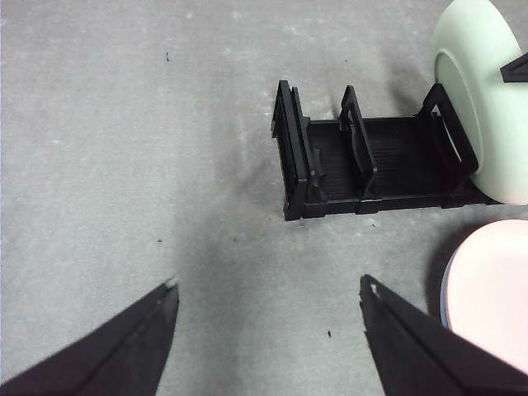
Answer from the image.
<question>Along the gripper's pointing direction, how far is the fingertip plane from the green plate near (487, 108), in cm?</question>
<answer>It's 19.6 centimeters.</answer>
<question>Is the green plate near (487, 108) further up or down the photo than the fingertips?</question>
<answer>The green plate near (487, 108) is further up in the photo.</answer>
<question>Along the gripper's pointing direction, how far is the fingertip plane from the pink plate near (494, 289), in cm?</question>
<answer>It's 20.7 centimeters.</answer>
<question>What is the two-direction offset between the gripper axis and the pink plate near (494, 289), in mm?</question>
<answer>It's 217 millimeters right and 140 millimeters down.</answer>
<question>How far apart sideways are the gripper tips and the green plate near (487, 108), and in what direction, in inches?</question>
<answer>About 6.7 inches right, I think.</answer>
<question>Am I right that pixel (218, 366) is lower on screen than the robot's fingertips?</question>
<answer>Yes.</answer>
